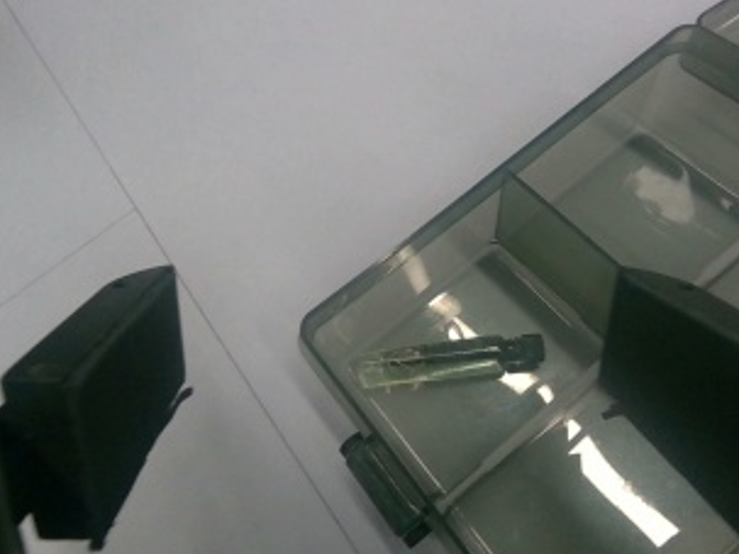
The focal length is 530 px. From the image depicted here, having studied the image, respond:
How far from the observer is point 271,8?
0.23 m

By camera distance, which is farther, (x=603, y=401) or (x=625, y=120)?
(x=625, y=120)

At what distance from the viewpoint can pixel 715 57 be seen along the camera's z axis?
5.55 inches

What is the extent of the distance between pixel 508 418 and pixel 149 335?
0.10 metres

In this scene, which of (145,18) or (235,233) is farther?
(145,18)

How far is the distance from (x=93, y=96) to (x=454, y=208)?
0.581 ft

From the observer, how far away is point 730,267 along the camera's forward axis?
15.2 cm

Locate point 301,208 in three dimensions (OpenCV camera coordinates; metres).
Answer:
(-0.024, -0.024, 0.184)

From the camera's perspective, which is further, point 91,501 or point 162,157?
point 162,157

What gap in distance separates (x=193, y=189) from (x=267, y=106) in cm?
4.4

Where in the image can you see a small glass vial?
(445, 357)

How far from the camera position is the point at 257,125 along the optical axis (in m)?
0.20

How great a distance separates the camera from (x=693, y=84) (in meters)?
0.17

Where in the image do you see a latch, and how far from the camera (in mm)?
(381, 482), 117 mm

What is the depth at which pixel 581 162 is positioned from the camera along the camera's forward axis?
0.17m

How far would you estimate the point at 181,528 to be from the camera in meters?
0.15

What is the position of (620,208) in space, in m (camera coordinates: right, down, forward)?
(0.077, -0.021, 0.166)

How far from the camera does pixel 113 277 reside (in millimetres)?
185

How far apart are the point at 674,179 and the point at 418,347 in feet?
0.31
